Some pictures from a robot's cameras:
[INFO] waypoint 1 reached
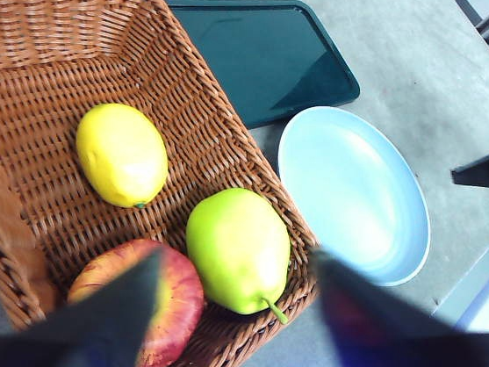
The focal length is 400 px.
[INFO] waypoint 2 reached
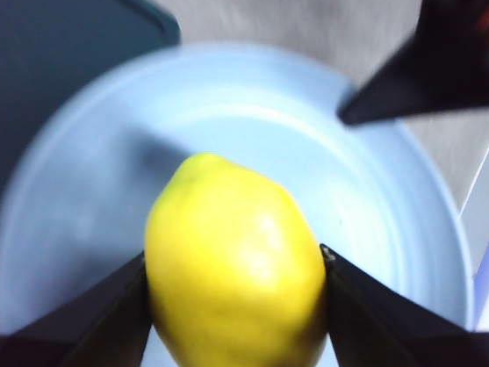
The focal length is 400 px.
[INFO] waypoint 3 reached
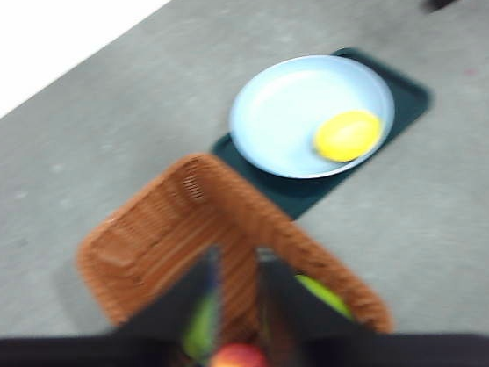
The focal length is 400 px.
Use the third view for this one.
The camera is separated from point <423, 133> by 49.3 centimetres.
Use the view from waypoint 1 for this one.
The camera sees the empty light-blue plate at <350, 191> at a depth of 44.2 centimetres.
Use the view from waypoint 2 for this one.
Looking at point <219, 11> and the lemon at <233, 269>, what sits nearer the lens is the lemon at <233, 269>.
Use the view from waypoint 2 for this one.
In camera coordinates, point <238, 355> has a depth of 9.9 centimetres.
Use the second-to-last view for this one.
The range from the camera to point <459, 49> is 19.7 centimetres.
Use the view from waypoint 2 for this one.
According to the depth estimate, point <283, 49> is 33.4 centimetres from the camera.
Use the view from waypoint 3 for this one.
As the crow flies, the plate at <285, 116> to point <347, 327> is 49.2 centimetres.
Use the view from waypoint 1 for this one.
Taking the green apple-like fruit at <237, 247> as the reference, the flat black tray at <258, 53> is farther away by 21.1 centimetres.
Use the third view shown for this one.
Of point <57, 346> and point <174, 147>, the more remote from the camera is point <174, 147>.
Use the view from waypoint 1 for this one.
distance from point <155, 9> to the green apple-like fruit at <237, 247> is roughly 21.5 centimetres
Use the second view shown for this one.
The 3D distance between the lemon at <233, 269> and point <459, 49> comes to 17.2 centimetres.
